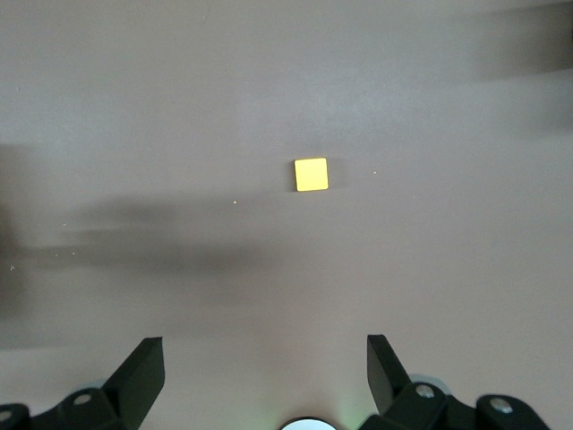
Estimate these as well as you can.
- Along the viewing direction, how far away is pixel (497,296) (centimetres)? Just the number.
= 63.2
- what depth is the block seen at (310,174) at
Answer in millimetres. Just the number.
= 554
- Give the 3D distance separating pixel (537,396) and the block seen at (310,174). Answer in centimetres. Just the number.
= 63.1
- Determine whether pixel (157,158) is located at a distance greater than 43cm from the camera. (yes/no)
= Yes
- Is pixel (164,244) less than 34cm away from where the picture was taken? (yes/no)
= No
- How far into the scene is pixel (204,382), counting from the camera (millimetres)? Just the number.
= 684
